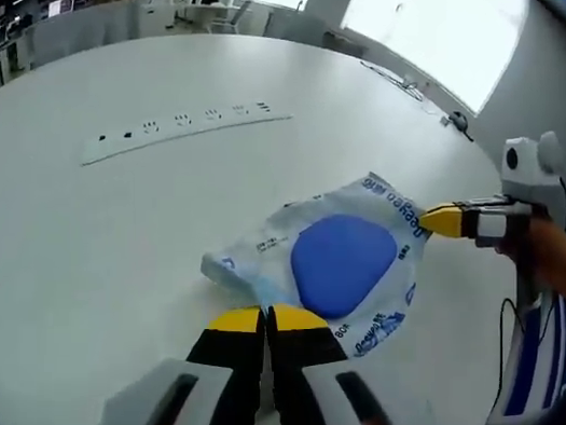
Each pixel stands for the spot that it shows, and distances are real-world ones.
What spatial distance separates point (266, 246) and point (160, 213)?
0.308 feet

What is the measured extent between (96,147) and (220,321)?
23.1 cm

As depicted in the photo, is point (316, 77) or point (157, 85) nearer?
point (157, 85)

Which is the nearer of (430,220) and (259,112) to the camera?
(430,220)

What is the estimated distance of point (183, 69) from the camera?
34.4 cm

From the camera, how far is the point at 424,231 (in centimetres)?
20.4

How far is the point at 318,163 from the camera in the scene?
271 mm

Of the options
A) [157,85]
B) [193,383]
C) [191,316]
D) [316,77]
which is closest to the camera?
[193,383]

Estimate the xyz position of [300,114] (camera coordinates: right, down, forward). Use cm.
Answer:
(2.9, -15.4, 33.8)

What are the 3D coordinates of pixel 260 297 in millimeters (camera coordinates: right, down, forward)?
(-12, 48, 122)

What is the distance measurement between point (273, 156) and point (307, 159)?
0.04 metres

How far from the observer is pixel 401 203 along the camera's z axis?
21.4 cm

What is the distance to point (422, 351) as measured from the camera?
0.16 meters

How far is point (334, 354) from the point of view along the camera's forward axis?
0.07m

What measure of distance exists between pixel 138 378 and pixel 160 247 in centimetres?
9.8

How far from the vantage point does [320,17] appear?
1985 millimetres

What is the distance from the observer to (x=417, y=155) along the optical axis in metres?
0.41

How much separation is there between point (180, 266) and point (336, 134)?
11.56 inches

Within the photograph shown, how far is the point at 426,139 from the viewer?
0.53 m

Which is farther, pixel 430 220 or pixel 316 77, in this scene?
pixel 316 77

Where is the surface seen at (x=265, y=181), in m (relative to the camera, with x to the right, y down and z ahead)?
(-0.017, -0.031, 0.224)

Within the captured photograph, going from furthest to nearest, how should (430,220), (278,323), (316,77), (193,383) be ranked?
(316,77) > (430,220) > (278,323) > (193,383)

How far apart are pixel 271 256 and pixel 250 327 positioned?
5.9cm
